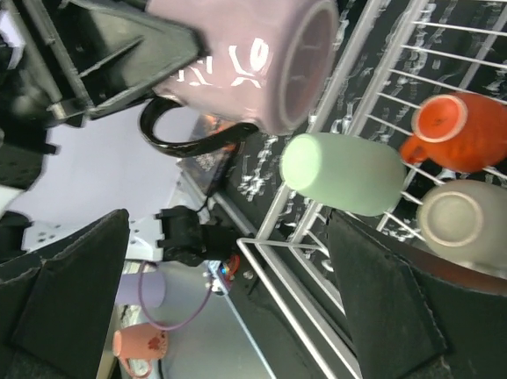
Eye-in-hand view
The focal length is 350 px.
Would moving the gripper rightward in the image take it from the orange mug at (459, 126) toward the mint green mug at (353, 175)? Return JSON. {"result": "no"}
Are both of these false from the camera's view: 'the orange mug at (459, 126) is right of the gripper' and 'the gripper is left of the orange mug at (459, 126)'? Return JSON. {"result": "no"}
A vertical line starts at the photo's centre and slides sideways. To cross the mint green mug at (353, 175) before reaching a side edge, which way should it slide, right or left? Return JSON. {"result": "right"}
